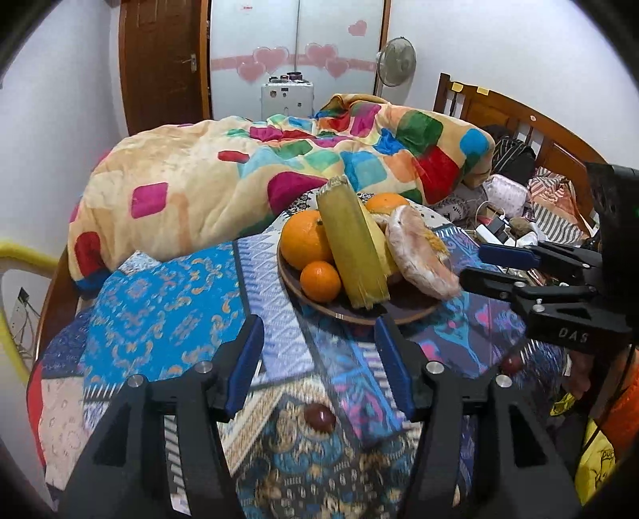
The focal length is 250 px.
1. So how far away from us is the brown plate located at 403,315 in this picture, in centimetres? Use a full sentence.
From where the picture was taken, the brown plate located at 403,315 is about 20.6 cm away.
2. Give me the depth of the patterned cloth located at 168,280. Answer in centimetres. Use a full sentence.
Along the camera's viewing axis, the patterned cloth located at 168,280 is 24.5 cm out.
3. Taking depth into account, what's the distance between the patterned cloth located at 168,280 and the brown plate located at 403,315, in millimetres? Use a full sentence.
As the crow flies, the patterned cloth located at 168,280 to the brown plate located at 403,315 is 255 mm.
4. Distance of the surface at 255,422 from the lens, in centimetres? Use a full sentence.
The distance between the lens and the surface at 255,422 is 15.0 cm.
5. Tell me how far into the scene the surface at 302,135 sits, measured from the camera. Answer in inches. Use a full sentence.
The estimated depth of the surface at 302,135 from the camera is 33.7 in.
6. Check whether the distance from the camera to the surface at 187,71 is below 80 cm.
No
